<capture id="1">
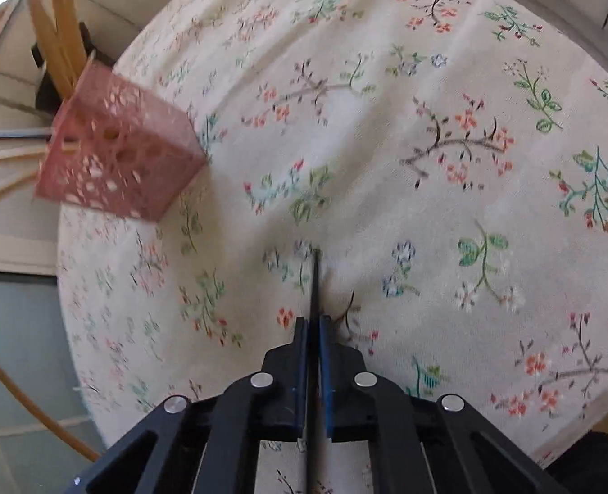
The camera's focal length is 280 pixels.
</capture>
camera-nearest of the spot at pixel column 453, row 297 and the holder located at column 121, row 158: The spot at pixel column 453, row 297
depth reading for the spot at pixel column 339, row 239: 12.4 cm
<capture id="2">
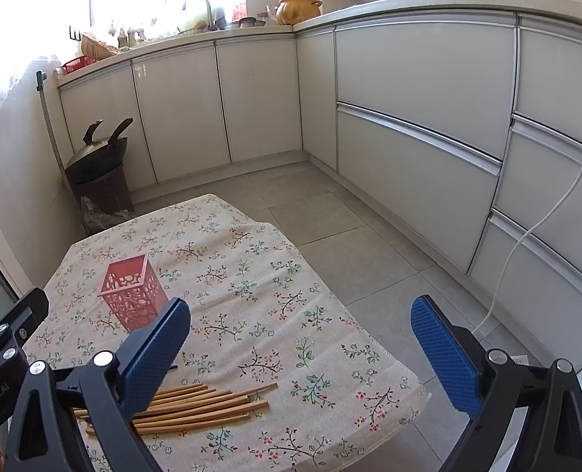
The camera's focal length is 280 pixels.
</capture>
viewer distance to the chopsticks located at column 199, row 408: 26.8 cm
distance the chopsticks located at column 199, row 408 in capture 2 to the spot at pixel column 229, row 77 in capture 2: 128.7 cm
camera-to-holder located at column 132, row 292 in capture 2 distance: 31.0 cm
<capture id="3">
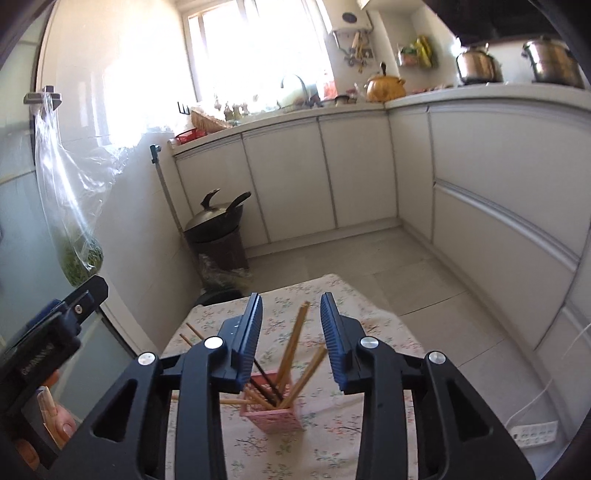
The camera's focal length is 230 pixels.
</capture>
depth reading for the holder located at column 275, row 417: 25.0 cm
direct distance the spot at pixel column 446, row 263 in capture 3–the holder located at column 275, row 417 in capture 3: 99.8 cm
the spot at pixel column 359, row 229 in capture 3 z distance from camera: 133.7 cm
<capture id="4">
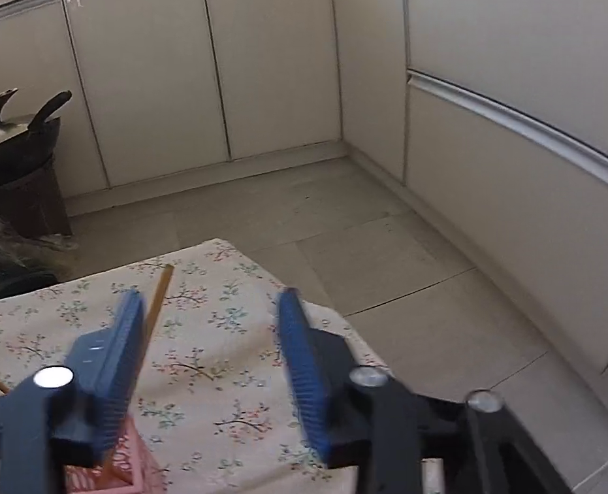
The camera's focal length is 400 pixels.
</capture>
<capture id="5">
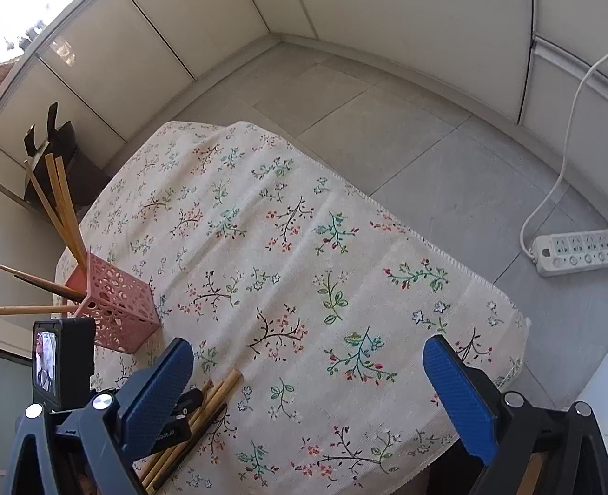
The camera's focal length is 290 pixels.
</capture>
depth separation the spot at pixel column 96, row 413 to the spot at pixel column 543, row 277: 32.2 cm
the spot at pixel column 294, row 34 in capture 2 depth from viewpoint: 108.3 cm
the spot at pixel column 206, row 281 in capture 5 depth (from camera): 29.0 cm
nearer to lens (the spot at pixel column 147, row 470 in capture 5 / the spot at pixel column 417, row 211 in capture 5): The spot at pixel column 147, row 470 in capture 5
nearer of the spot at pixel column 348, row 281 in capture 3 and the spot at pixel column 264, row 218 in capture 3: The spot at pixel column 348, row 281 in capture 3
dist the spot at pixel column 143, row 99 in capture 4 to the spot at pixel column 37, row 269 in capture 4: 57.8 cm
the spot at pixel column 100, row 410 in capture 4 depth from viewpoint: 7.2 cm
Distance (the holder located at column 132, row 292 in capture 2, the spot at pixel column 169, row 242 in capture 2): 24.6 cm
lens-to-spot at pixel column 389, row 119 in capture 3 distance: 102.5 cm
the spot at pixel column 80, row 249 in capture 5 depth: 23.3 cm
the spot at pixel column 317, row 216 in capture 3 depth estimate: 128.3 cm
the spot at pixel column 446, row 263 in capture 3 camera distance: 89.1 cm
